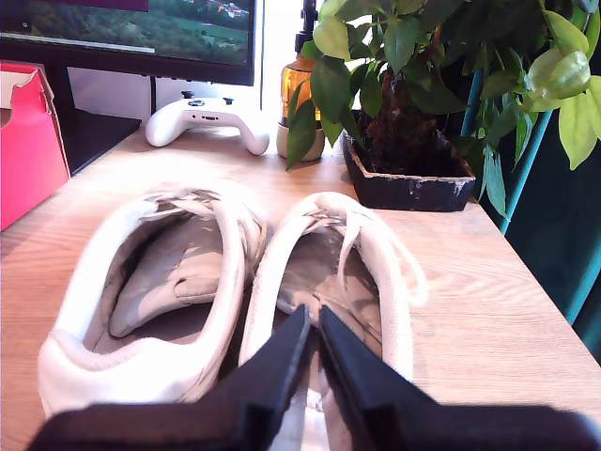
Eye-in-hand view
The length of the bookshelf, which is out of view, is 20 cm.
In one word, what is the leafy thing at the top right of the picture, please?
Plant
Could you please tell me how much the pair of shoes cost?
I can't tell from the photo.
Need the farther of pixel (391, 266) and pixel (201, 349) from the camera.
Pixel (391, 266)
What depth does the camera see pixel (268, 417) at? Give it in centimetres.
7.0 cm
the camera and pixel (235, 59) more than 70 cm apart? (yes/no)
No
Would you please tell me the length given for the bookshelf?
20 cm
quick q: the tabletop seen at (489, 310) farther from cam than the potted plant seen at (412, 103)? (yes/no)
No
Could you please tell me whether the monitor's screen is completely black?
No, the screen is showing a colourful picture.
